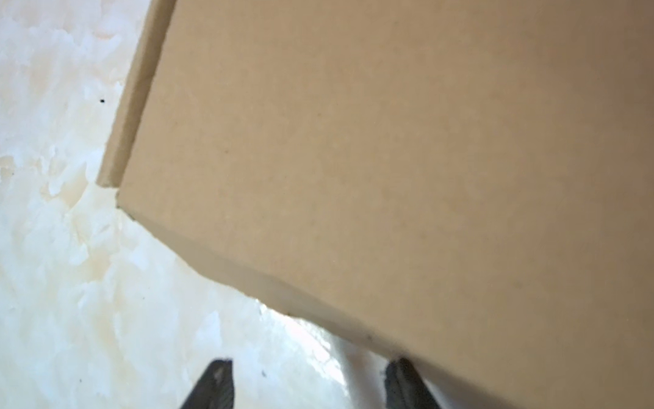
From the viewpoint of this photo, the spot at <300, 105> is 0.083 metres away.
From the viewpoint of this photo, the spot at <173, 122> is 0.097 metres away.
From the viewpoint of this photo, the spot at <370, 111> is 0.077 metres away.
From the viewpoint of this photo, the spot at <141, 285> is 0.164 metres away.
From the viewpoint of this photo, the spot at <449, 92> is 0.072 metres away.
